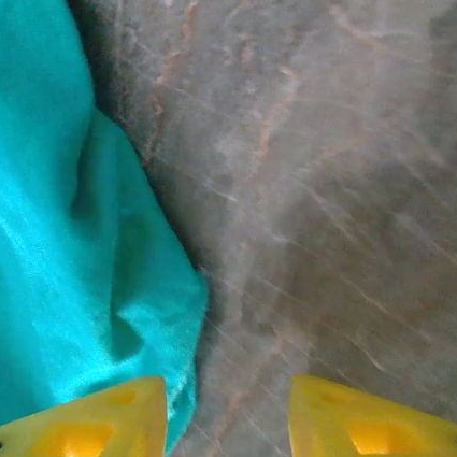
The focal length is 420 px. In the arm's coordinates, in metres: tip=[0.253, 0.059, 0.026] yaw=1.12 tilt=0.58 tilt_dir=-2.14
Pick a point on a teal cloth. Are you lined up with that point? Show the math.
Teal cloth: pixel (39, 283)
Going straight down, the gripper lands at: (253, 365)
Gap right in the image ~ -0.044 m
Gap up in the image ~ 0.021 m
Image right, in the arm's axes = (cos(yaw), sin(yaw)) = (cos(1.12), sin(1.12)) = (0.436, 0.900)
Image up, in the arm's axes = (-sin(yaw), cos(yaw)) = (-0.900, 0.436)
Move = gap right * image right + gap up * image up = -0.044 * (0.436, 0.900) + 0.021 * (-0.900, 0.436) = (-0.038, -0.030) m
Goal = tip + move = (0.253, 0.059) + (-0.038, -0.030) = (0.215, 0.029) m
Length of the move = sqrt((-0.038)**2 + (-0.030)**2) = 0.048 m
Lined up (within 0.02 m)? 0.048 >= 0.02, so no
